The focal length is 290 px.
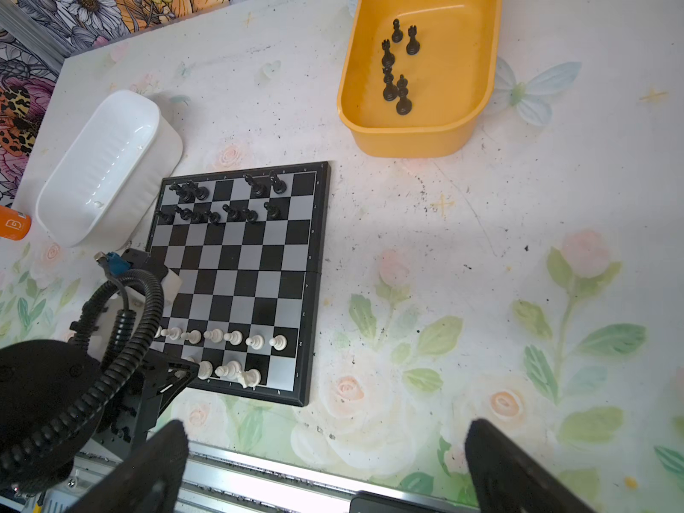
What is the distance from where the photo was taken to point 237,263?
37.5cm

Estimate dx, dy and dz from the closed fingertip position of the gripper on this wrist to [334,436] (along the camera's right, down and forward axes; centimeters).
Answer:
(-0.3, 12.8, 21.0)

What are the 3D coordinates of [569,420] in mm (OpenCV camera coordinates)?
(203, 138, 262)

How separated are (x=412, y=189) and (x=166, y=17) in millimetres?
691

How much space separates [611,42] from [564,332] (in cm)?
31.7

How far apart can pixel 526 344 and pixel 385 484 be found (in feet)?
0.621

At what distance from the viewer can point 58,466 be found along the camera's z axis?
0.122 m

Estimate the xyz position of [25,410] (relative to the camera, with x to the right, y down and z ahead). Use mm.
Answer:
(-144, 65, 118)

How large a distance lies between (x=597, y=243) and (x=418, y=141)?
0.658 ft

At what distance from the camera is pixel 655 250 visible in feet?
0.939

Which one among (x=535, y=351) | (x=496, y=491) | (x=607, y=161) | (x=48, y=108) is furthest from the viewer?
(x=48, y=108)

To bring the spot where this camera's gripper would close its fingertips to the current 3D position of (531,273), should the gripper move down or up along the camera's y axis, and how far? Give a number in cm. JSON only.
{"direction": "up", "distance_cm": 3.7}

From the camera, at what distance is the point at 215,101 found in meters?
0.503

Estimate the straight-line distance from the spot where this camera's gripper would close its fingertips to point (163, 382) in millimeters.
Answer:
203

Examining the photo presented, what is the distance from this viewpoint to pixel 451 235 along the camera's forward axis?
33.5 cm

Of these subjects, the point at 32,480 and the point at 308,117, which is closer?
the point at 32,480

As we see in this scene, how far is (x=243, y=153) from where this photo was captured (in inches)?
17.76

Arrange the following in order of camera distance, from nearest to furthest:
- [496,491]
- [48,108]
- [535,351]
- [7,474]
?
[496,491]
[7,474]
[535,351]
[48,108]

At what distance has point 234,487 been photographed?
0.312m

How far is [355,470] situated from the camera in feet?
0.951

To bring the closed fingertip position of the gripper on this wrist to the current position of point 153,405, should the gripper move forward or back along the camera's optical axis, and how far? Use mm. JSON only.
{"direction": "forward", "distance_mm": 127}

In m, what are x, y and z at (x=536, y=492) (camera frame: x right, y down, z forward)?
(0.043, 0.049, 0.064)

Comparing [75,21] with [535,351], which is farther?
[75,21]

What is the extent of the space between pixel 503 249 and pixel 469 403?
15.4cm

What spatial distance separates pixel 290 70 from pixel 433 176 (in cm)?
29.8

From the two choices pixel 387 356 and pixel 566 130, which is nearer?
pixel 387 356

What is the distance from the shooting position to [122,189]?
1.348 ft
